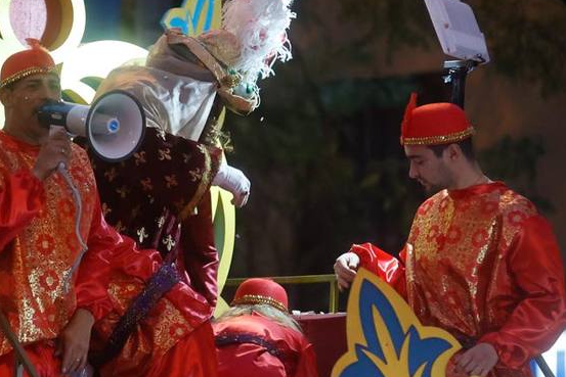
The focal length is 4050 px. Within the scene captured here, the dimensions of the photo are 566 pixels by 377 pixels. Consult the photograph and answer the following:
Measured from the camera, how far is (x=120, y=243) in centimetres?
1232

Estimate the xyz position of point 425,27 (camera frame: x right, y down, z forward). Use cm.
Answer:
(93, -105, 2636)

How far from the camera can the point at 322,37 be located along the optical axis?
27289 mm

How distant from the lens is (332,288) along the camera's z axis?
51.5 ft

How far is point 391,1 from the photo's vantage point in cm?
2579

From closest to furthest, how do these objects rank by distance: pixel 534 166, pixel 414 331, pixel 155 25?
1. pixel 414 331
2. pixel 155 25
3. pixel 534 166

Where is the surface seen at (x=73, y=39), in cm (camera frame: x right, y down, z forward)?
(-76, -54, 1458)

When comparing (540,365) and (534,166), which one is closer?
(540,365)

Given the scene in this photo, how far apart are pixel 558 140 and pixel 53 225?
1489cm

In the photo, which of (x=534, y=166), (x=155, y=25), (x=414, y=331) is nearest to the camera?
(x=414, y=331)

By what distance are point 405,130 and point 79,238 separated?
1.57 meters

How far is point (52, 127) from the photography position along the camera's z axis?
11.9m

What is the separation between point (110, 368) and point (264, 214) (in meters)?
15.6

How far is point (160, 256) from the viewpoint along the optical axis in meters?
12.6

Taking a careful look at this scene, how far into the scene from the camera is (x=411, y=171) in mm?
13564

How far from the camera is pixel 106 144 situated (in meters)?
11.5

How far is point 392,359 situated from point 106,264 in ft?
3.48

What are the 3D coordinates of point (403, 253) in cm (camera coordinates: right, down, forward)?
(41, 22, 1384)

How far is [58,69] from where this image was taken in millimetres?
12400

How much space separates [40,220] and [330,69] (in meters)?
14.8

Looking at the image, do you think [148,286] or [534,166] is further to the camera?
[534,166]

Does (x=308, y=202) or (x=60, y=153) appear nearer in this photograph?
(x=60, y=153)

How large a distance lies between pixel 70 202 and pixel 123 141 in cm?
50
